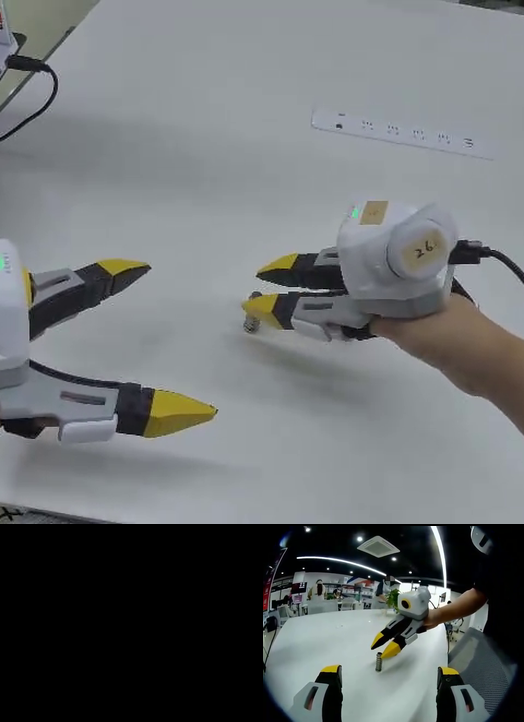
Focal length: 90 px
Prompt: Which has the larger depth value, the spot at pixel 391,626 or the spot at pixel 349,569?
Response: spot at pixel 349,569

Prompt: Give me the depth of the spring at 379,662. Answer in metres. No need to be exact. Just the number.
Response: 0.20

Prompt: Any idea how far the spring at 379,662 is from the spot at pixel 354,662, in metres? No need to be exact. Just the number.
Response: 0.08

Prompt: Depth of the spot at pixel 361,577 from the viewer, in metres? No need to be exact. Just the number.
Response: 4.61

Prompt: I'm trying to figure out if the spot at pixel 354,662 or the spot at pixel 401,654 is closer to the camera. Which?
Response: spot at pixel 354,662

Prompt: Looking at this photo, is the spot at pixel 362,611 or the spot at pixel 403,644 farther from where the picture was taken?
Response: spot at pixel 362,611

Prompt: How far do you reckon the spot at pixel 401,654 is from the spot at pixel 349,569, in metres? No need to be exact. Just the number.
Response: 5.67

